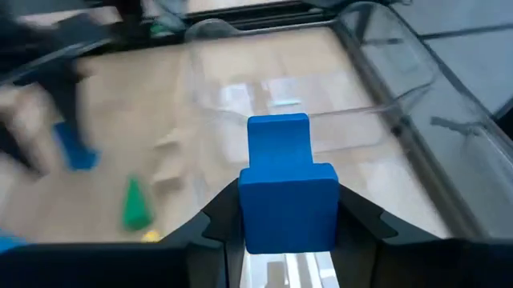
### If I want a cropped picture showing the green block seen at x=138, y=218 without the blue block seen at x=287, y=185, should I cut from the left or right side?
right

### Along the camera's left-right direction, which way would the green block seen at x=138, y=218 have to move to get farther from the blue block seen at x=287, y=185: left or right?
left

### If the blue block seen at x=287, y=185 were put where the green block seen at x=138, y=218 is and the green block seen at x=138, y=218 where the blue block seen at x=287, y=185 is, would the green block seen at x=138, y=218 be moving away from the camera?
no

